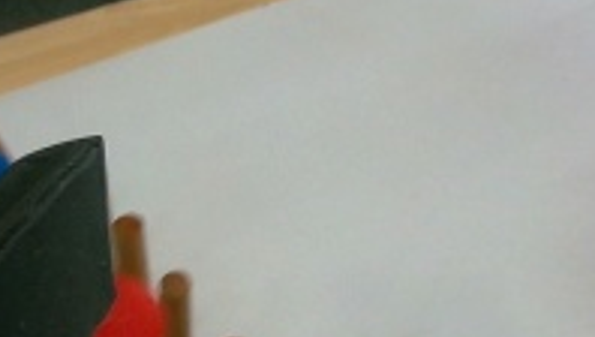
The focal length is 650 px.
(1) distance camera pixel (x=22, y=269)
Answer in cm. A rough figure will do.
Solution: 7 cm.
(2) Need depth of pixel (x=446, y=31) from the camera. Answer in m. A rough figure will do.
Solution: 0.46 m.
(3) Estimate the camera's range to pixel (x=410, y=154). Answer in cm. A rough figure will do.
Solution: 36 cm.
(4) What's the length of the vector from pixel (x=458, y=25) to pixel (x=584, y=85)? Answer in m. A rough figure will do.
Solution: 0.10 m.
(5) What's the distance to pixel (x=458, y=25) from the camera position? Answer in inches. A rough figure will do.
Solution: 19 in.
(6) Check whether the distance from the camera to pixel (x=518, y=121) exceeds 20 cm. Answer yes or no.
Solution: Yes.
